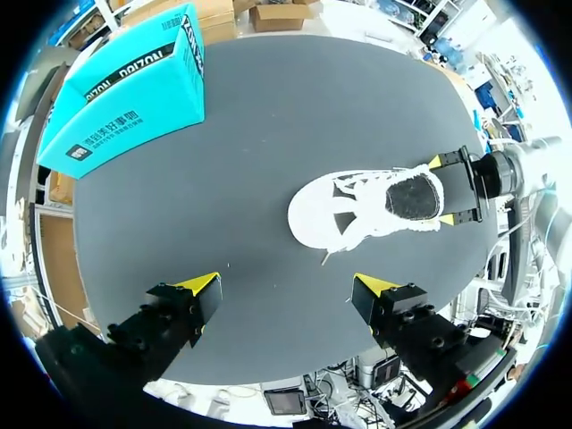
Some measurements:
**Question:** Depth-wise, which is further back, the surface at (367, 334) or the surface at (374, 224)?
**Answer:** The surface at (367, 334)

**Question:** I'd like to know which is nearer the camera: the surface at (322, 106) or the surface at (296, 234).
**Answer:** The surface at (296, 234)

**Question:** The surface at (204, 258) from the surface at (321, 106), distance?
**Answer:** 303 millimeters

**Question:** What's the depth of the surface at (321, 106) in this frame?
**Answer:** 284 millimeters

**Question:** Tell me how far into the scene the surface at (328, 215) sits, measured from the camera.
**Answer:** 214 millimeters

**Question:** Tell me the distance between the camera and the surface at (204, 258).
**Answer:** 240 millimeters

